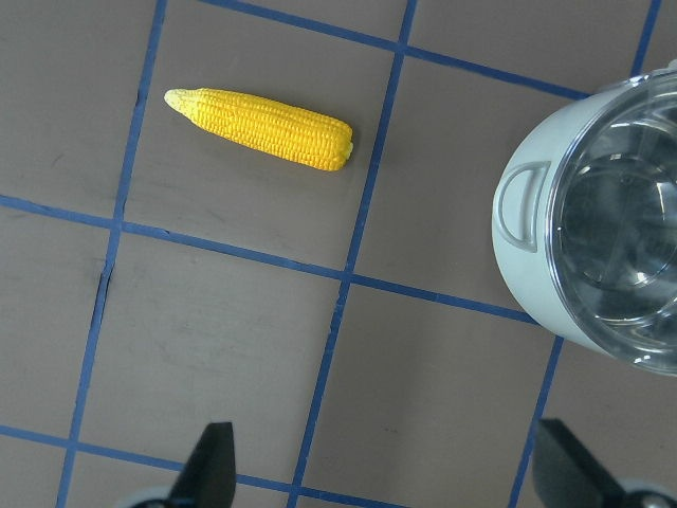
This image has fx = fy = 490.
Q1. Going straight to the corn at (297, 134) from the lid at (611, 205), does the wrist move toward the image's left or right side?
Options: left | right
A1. left

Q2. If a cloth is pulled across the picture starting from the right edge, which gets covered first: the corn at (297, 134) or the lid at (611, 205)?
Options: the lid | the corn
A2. the lid

